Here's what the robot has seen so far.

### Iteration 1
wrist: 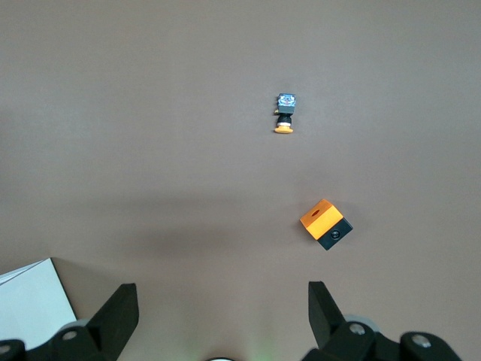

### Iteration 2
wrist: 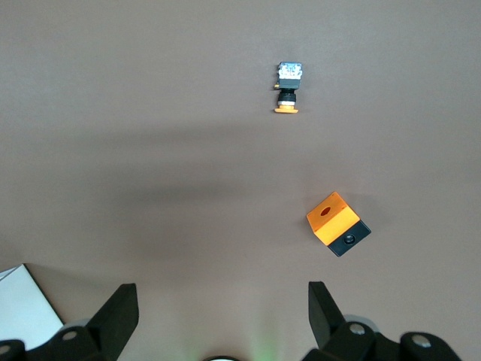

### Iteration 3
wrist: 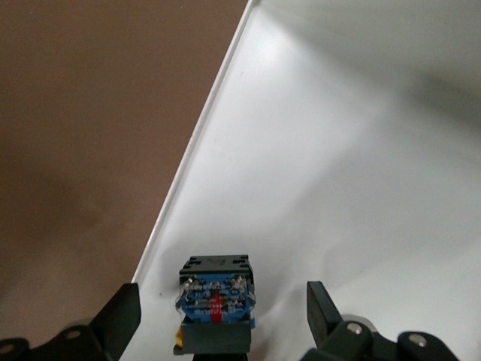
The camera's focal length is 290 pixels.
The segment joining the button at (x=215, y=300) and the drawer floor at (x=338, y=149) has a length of 106 millimeters.
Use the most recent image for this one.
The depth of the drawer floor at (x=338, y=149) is 168 millimeters.
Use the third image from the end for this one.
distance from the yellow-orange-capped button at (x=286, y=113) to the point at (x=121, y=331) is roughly 533 millimeters
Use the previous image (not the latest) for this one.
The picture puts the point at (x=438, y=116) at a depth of 490 millimeters.
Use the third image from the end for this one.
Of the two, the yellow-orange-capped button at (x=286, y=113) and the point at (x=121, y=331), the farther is the yellow-orange-capped button at (x=286, y=113).
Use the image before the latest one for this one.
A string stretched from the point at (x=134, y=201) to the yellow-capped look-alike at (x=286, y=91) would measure 342 millimeters.
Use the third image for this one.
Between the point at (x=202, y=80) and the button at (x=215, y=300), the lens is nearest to the button at (x=215, y=300).
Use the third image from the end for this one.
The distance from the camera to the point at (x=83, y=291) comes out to 687 millimeters.
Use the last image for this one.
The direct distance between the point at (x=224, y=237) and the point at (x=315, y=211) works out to 55 millimeters.
